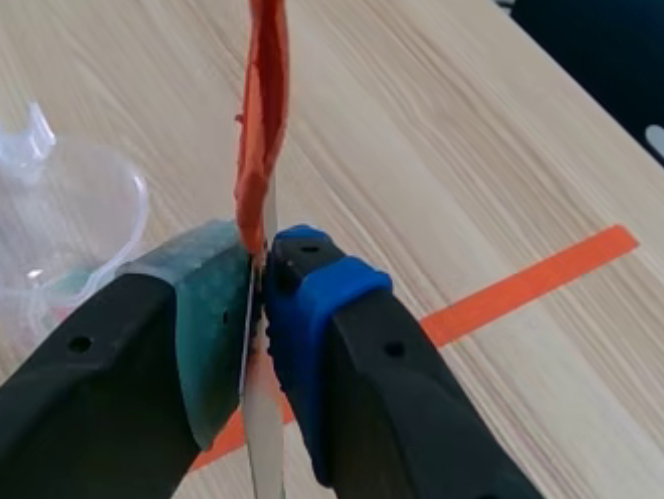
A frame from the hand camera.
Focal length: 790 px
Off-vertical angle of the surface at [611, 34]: 1°
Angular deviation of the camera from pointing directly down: 35°
